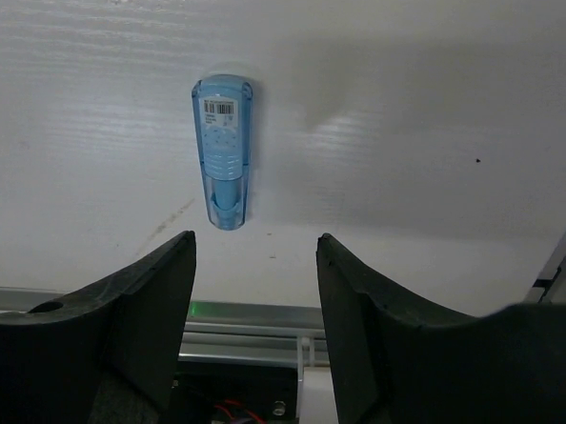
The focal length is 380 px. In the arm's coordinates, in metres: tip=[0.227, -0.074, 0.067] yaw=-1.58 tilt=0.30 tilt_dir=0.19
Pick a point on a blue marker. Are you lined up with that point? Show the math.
Blue marker: pixel (224, 152)
Where the gripper would land: (266, 169)
Gap right in the picture ≈ -0.018 m
Gap up in the picture ≈ 0.016 m
Picture right, in the arm's axes = (cos(yaw), sin(yaw)) = (cos(-1.58), sin(-1.58)) = (-0.009, -1.000)
Picture up, in the arm's axes = (-sin(yaw), cos(yaw)) = (1.000, -0.009)
Move = gap right · picture right + gap up · picture up = -0.018 · (-0.009, -1.000) + 0.016 · (1.000, -0.009) = (0.016, 0.018) m
Target = tip + move = (0.227, -0.074) + (0.016, 0.018) = (0.243, -0.056) m
Distance to move = √(0.016² + 0.018²) = 0.024 m
Lined up (within 0.02 m)? 0.024 ≥ 0.02, so no
